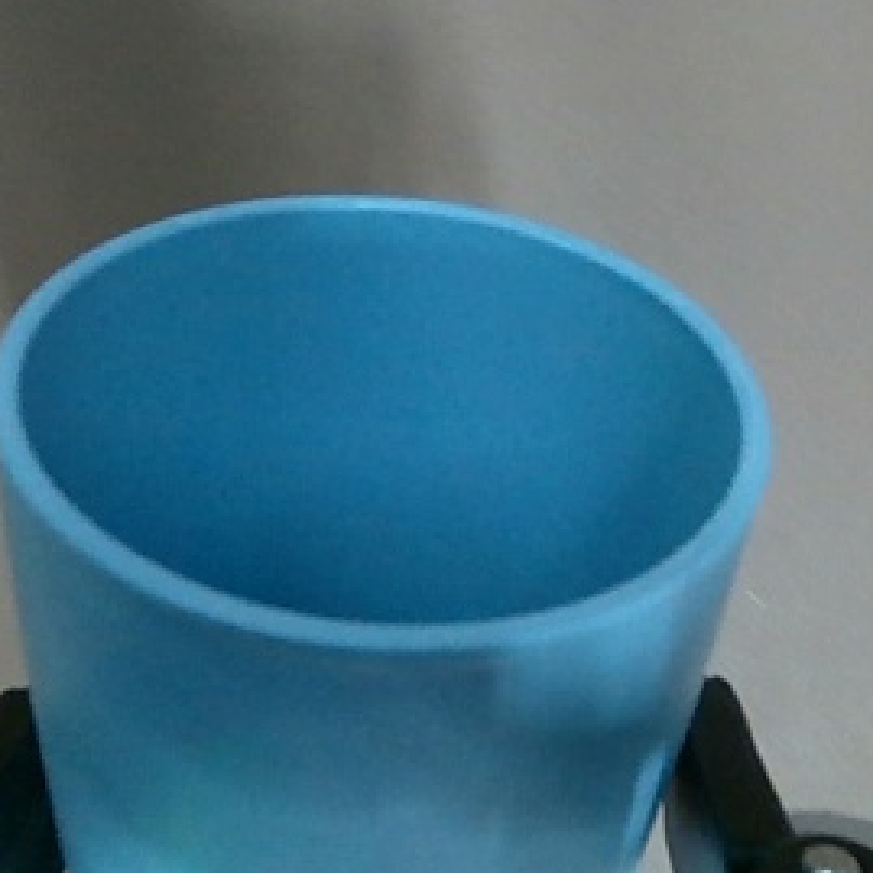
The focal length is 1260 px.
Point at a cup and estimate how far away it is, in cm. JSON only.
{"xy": [381, 478], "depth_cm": 16.9}
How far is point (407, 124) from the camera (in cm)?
23.5
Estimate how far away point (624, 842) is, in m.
0.128
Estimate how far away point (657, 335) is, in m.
0.147
